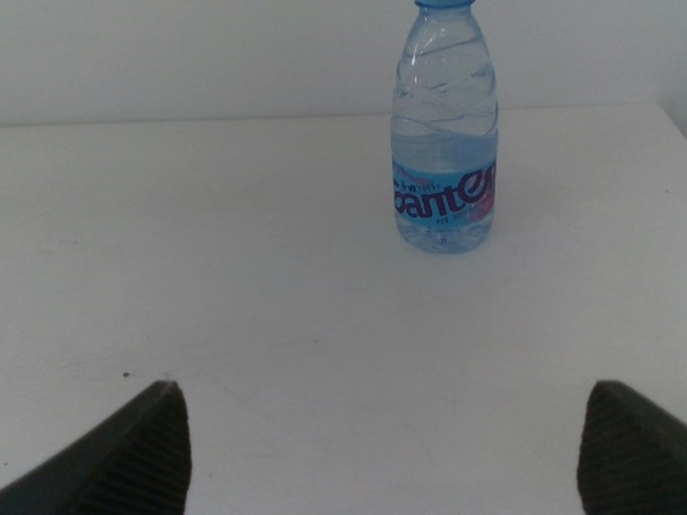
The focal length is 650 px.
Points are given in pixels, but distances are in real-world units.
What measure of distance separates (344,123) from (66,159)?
249mm

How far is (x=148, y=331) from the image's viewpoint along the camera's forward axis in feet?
1.239

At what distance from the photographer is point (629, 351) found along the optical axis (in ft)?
1.093

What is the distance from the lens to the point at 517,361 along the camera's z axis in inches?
13.16

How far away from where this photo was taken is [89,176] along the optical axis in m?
0.547

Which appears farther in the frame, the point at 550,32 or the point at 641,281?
the point at 550,32

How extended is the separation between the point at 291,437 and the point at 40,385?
0.143 m

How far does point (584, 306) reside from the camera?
0.365m

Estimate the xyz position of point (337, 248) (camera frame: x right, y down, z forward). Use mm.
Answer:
(-4, -6, 435)

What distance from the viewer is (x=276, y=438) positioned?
12.02 inches

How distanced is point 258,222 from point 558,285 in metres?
0.213

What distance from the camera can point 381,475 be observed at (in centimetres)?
28.4

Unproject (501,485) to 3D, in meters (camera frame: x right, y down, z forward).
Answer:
(0.067, 0.097, 0.275)

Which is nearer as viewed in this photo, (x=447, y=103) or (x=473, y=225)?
(x=447, y=103)

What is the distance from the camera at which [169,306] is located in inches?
15.56

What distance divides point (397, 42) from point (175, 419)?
0.516 m

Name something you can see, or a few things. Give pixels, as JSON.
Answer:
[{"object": "water bottle", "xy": [445, 143]}]

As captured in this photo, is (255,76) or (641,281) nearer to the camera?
(641,281)
